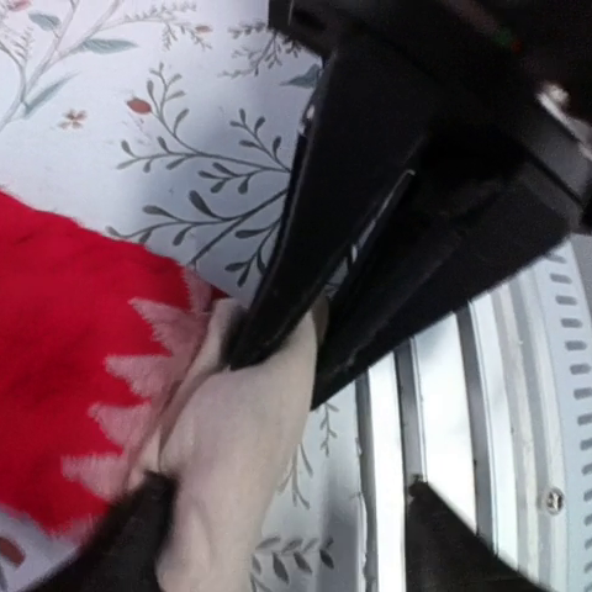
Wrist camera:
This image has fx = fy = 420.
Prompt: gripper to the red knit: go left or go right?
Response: left

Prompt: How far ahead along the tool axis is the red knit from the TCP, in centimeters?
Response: 1.6 centimetres

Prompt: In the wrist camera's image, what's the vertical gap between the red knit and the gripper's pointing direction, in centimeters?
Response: up: 3.7 centimetres

